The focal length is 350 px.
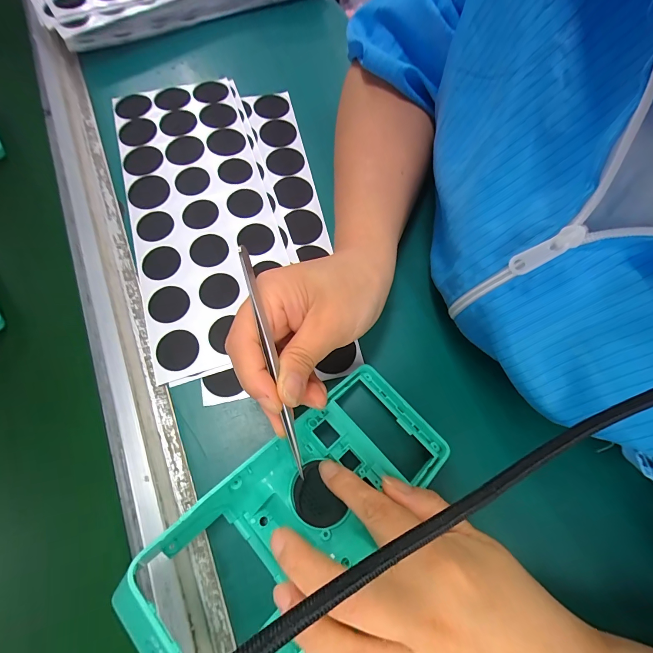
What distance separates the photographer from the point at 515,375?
0.20 m

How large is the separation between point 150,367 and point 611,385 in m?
0.27

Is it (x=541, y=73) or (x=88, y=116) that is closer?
(x=541, y=73)

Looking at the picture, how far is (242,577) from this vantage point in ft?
0.66

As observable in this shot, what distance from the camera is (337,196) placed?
25.6 cm

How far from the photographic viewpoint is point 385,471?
0.678 ft

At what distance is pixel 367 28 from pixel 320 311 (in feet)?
0.73

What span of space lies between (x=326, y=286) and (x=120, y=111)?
0.31 metres

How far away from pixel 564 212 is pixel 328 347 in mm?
134

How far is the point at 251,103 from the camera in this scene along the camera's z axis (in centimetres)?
34.8

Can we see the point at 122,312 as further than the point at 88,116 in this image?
No

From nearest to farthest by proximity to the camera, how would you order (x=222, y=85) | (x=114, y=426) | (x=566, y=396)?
(x=566, y=396), (x=114, y=426), (x=222, y=85)

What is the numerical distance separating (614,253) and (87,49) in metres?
0.51

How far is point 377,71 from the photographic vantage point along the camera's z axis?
0.806 feet

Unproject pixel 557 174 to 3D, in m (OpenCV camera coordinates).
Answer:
(0.114, -0.075, 0.172)

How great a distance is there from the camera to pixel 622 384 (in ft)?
0.53

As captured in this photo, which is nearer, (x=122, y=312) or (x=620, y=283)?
(x=620, y=283)

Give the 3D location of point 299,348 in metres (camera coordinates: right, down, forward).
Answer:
(-0.015, 0.012, 0.190)

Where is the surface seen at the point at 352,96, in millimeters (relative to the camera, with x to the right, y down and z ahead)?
(20, -179, 270)

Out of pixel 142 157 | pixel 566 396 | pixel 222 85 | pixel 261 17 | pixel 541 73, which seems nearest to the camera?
pixel 541 73

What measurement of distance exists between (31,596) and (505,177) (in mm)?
947

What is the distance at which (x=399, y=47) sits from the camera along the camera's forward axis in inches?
9.96

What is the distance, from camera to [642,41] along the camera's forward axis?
146 millimetres
